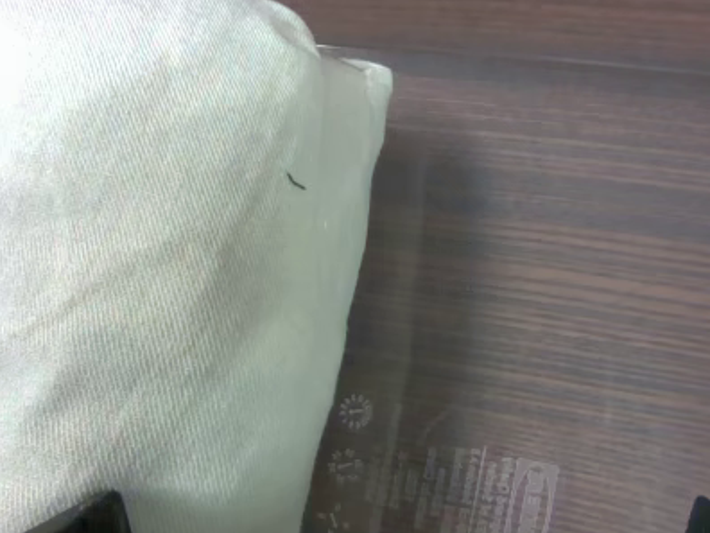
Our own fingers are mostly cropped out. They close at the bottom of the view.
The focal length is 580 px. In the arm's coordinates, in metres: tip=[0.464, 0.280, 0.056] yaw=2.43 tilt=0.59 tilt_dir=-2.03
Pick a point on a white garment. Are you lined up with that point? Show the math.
White garment: pixel (117, 140)
Spot straight below the gripper: (459, 473)
Error right in the image ≈ -0.055 m
Error up in the image ≈ 0.066 m
Image right, in the arm's axes = (cos(yaw), sin(yaw)) = (cos(2.43), sin(2.43)) = (-0.757, 0.653)
Image up, in the arm's axes = (-sin(yaw), cos(yaw)) = (-0.653, -0.757)
Move = error right × image right + error up × image up = -0.055 × (-0.757, 0.653) + 0.066 × (-0.653, -0.757) = (-0.001, -0.086) m
Target = tip + move = (0.464, 0.280) + (-0.001, -0.086) = (0.463, 0.194) m
Length of the move = √((-0.001)² + (-0.086)²) = 0.086 m
Lined up (within 0.02 m)? 0.086 ≥ 0.02, so no
